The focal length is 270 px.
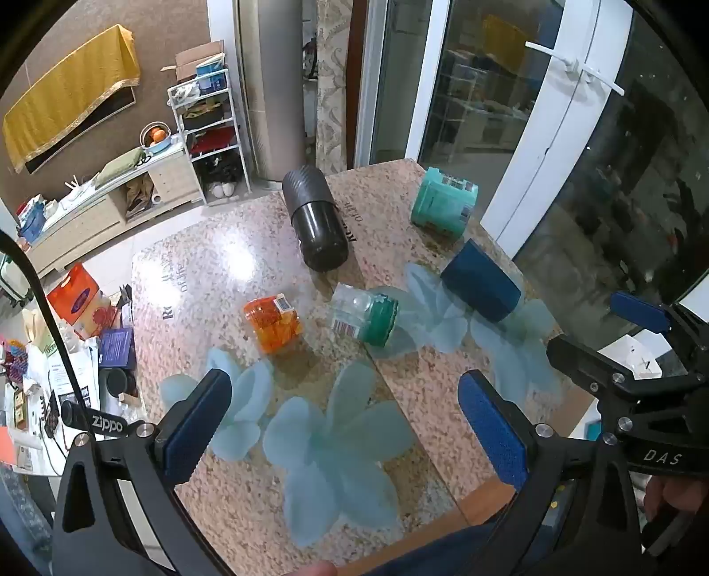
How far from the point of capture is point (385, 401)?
315mm

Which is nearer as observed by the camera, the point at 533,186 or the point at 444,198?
the point at 444,198

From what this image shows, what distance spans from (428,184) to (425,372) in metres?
0.278

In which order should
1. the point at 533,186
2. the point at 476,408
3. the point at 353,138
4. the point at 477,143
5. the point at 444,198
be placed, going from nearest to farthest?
the point at 476,408, the point at 444,198, the point at 533,186, the point at 353,138, the point at 477,143

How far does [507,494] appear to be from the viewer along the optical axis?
9.64 inches

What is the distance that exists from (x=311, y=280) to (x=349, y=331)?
0.116 metres

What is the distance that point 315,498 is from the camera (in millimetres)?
249

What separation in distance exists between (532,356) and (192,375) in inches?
19.67

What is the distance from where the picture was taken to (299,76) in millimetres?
1141

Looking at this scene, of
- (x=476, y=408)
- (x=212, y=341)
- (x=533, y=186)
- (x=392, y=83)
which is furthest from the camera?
(x=392, y=83)

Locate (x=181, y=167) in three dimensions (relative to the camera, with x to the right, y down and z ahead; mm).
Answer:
(-996, -758, 1267)

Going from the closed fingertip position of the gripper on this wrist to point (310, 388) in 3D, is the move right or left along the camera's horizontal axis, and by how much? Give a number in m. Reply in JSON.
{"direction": "left", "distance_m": 0.047}

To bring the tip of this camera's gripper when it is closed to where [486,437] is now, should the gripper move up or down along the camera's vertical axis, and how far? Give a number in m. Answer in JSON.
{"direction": "down", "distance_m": 0.017}

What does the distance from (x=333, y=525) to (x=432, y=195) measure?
1.555 ft

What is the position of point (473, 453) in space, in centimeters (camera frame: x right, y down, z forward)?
(15.9, 20.4, 27.9)

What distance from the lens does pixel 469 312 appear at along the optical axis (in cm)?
38.3

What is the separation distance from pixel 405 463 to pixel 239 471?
0.200 metres

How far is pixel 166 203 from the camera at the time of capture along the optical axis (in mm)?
1415

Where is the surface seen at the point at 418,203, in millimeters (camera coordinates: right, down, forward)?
(110, -144, 405)

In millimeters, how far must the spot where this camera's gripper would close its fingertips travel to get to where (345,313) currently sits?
180

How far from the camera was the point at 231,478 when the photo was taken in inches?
9.87

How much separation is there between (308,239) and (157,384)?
0.300 meters

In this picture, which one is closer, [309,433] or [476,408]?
[476,408]

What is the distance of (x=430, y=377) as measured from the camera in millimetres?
332

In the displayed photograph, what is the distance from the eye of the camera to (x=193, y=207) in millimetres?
1516

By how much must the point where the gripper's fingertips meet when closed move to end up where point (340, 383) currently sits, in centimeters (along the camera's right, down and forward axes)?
(-1.0, 7.4, 19.3)

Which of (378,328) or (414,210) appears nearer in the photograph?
(378,328)
